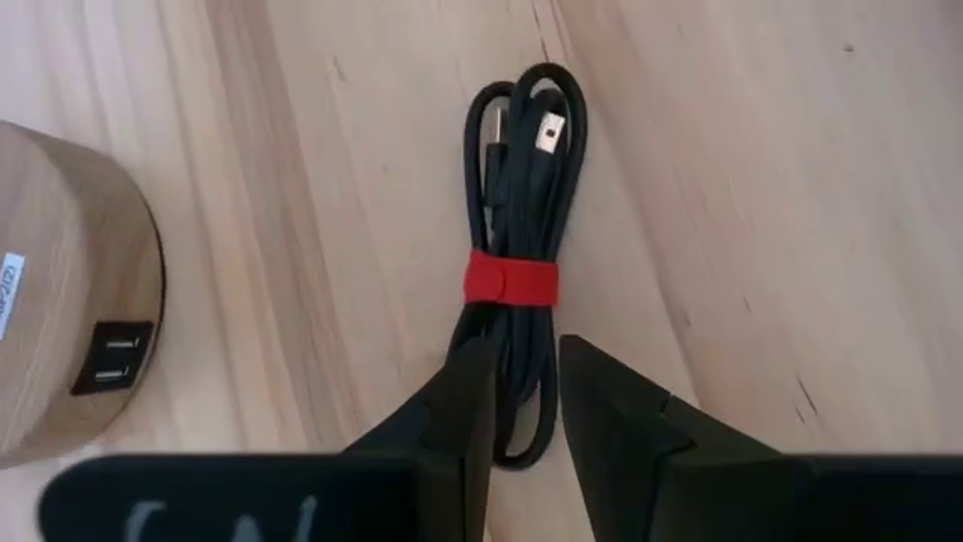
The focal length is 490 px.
**I want to know the distance between the gripper fingertips and the small label at [11, 270]. Report lengths in inches. Format: JSON**
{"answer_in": 7.7}

